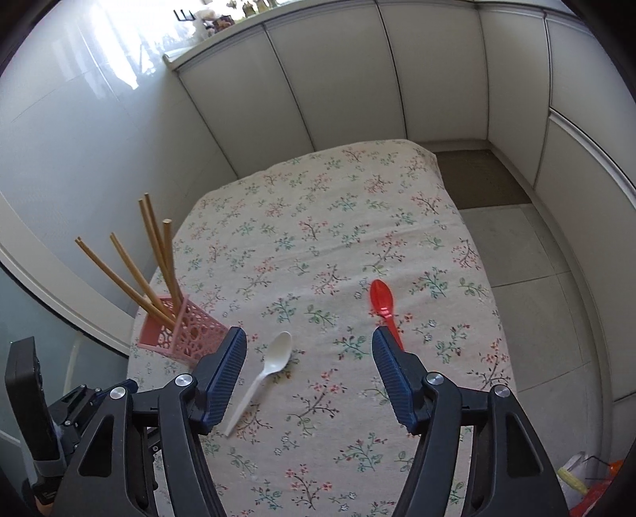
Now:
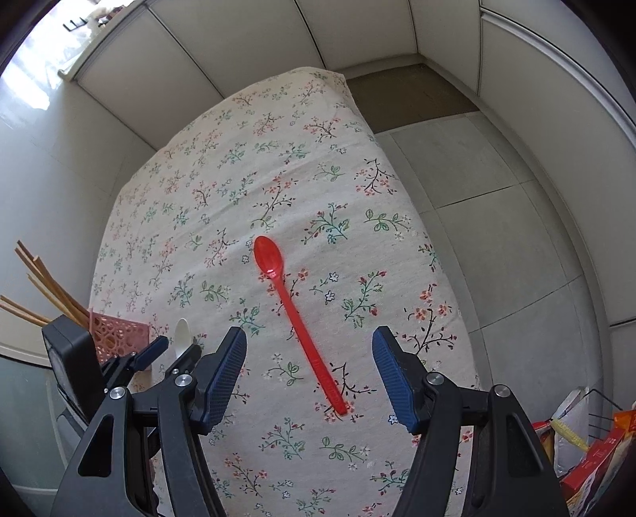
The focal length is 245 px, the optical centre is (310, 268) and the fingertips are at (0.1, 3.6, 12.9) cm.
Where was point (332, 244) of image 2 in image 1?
[433, 298]
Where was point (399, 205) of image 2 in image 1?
[482, 279]
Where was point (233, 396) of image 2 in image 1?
[320, 409]
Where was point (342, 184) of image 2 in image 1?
[442, 254]
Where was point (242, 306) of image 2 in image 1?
[349, 334]
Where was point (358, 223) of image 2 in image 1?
[454, 286]
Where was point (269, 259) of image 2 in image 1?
[383, 300]
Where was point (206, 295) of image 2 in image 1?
[311, 317]
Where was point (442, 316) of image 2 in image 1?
[503, 362]
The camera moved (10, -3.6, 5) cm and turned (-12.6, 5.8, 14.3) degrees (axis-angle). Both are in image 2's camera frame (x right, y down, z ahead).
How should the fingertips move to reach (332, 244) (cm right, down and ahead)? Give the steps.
Same point in image 1: (433, 298)
Lens distortion: too large to triangulate
Estimated depth ≈ 23.5 cm
Right of the camera = (x - centre x) · depth / focal length = (332 - 310) · 23.5 / 245 = 2.1 cm
Down from the camera = (y - centre y) · depth / focal length = (244 - 268) · 23.5 / 245 = -2.3 cm
Offset = (right, down, depth) - fingertips = (2.1, -2.3, 23.5) - (0.1, 3.6, 12.9) = (2.0, -5.9, 10.6) cm
Between the fingers? no
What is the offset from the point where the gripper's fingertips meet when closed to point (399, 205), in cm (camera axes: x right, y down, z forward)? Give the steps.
Same point in image 1: (482, 279)
Lens distortion: too large to triangulate
Estimated depth ≈ 22.6 cm
Right of the camera ≈ 8.8 cm
Down from the camera ≈ -6.2 cm
Offset = (right, down, depth) - fingertips = (8.8, -6.2, 22.6) - (0.1, 3.6, 12.9) = (8.7, -9.8, 9.7) cm
Between the fingers? no
